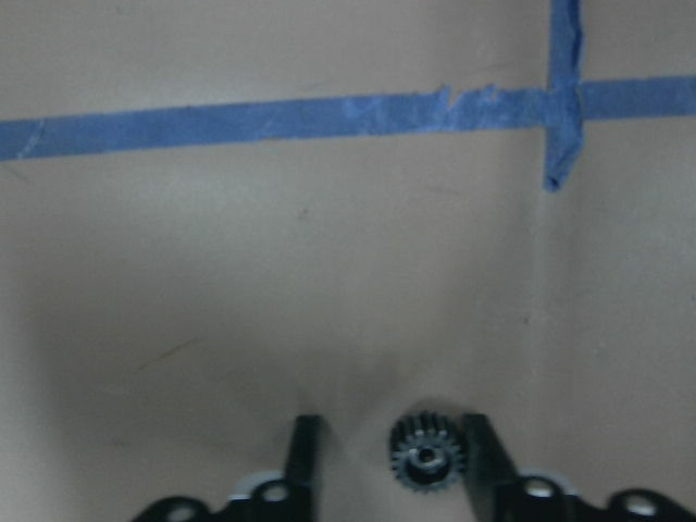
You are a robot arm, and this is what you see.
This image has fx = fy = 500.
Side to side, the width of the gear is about 0.02 m.
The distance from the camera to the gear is 0.15 m.
